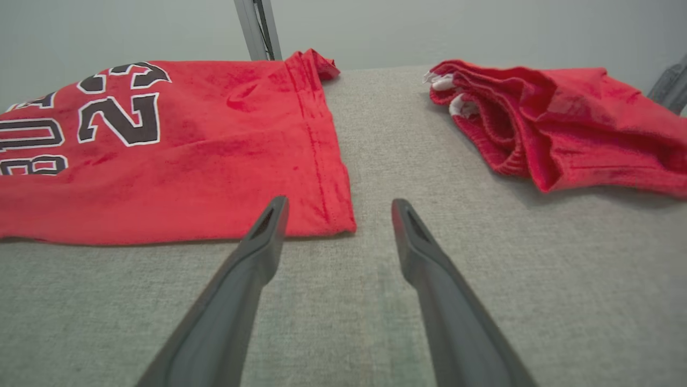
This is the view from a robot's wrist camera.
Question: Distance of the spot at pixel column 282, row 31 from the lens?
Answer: 568 mm or so.

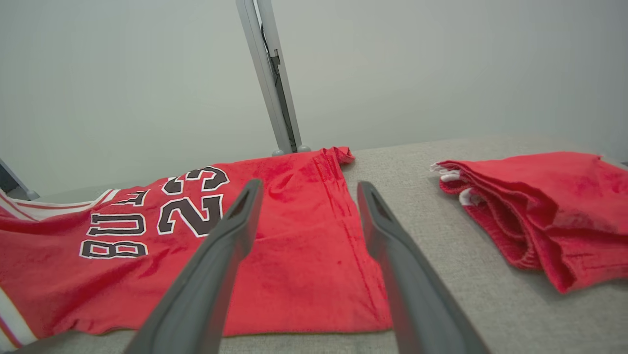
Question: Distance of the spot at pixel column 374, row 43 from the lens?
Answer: 548 mm or so.

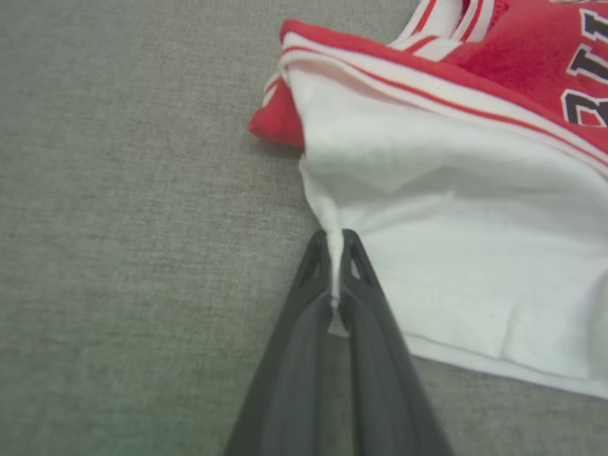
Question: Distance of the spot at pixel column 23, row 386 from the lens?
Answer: 82 mm or so.

